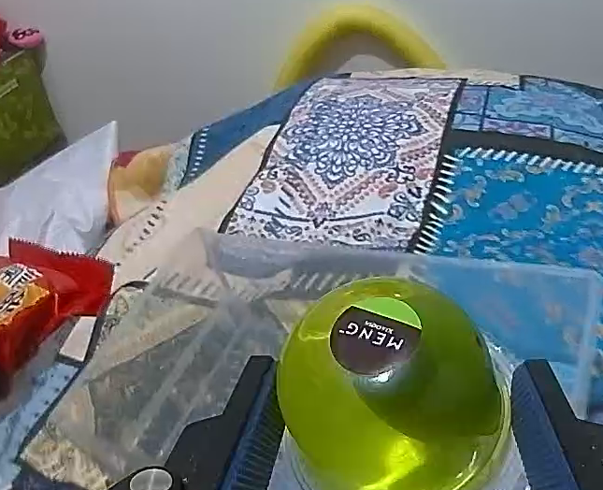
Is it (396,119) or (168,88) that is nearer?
(396,119)

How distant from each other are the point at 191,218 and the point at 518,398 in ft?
1.446

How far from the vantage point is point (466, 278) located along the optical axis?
293 mm

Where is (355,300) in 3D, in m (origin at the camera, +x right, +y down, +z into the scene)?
(0.010, 0.011, 0.109)

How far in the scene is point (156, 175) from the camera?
80.0 centimetres

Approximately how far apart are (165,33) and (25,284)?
1.433 meters

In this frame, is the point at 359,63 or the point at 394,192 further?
the point at 359,63

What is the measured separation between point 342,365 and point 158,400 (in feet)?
0.960

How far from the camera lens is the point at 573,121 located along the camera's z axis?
0.514 metres

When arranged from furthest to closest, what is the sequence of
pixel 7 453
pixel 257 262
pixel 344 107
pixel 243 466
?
1. pixel 344 107
2. pixel 257 262
3. pixel 7 453
4. pixel 243 466

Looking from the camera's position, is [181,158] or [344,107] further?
[181,158]

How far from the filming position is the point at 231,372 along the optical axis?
37.9cm

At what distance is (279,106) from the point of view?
0.627 metres

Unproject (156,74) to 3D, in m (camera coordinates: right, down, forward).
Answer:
(-0.417, -0.471, 1.546)

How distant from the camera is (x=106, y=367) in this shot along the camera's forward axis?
1.418ft

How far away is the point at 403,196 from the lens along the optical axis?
46.1 cm

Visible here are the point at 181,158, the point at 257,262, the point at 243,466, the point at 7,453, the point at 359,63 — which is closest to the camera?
the point at 243,466

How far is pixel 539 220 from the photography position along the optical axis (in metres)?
0.423

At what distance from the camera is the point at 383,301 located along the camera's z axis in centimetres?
10.3

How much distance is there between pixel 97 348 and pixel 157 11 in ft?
4.021

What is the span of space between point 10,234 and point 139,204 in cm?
28.6

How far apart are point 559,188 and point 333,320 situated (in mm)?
392

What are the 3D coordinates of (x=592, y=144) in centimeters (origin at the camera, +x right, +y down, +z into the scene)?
(26.3, -9.3, 47.6)
